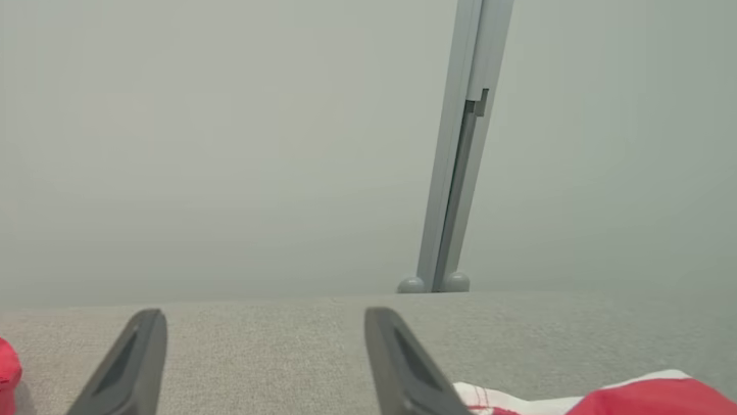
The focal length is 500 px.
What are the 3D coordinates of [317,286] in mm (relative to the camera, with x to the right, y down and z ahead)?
(-72, 114, 712)

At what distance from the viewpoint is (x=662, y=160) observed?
2.605 feet

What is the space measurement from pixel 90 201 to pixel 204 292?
0.19 metres

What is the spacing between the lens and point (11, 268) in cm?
58.6

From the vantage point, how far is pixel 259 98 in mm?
618

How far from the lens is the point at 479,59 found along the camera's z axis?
0.69m

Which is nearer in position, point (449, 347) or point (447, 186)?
point (449, 347)

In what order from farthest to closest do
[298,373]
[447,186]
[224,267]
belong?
[447,186]
[224,267]
[298,373]

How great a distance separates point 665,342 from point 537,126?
0.40 meters

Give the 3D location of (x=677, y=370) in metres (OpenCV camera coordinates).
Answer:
(0.203, 0.109, 0.351)

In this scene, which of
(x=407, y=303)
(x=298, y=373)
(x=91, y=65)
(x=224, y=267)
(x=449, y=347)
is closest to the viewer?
(x=298, y=373)

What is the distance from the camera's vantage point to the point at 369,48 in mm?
637

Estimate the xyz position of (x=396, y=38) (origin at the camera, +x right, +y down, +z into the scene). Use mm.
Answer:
(30, -197, 643)

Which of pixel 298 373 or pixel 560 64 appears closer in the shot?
pixel 298 373

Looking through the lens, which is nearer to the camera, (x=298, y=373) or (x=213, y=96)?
(x=298, y=373)

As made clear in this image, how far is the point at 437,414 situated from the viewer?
75mm

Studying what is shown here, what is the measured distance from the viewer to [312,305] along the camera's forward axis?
0.40 meters

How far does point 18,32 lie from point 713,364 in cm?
71.0

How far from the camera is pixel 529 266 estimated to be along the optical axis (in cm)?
80.1

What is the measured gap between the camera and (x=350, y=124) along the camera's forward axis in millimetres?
657

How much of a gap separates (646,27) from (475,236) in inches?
13.05

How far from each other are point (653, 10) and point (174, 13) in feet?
1.93

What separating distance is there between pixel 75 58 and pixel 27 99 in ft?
0.25
